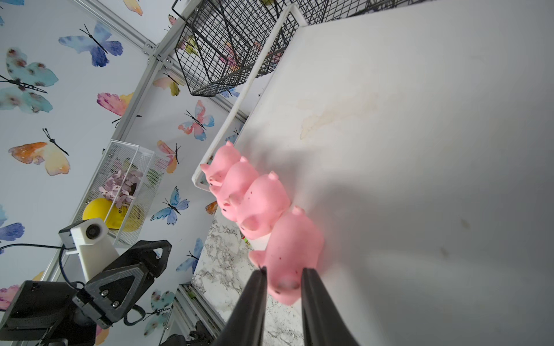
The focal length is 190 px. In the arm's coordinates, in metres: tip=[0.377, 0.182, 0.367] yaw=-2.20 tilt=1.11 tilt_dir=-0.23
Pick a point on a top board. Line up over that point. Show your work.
Top board: pixel (389, 150)
Going straight down, the gripper lands at: (279, 282)
Gap right in the picture ≈ 0.060 m
Gap up in the picture ≈ 0.061 m
Picture right, in the arm's axes = (cos(yaw), sin(yaw)) = (cos(-2.20), sin(-2.20)) = (-0.589, -0.808)
Picture up, in the arm's axes = (-sin(yaw), cos(yaw)) = (0.808, -0.589)
Move = gap right × picture right + gap up × picture up = 0.060 × (-0.589, -0.808) + 0.061 × (0.808, -0.589) = (0.014, -0.084) m
Goal = tip + move = (0.377, 0.182) + (0.014, -0.084) = (0.391, 0.098) m
Distance to move = √(0.014² + (-0.084)²) = 0.085 m
Lined up to begin with (within 0.02 m)? 0.085 ≥ 0.02, so no
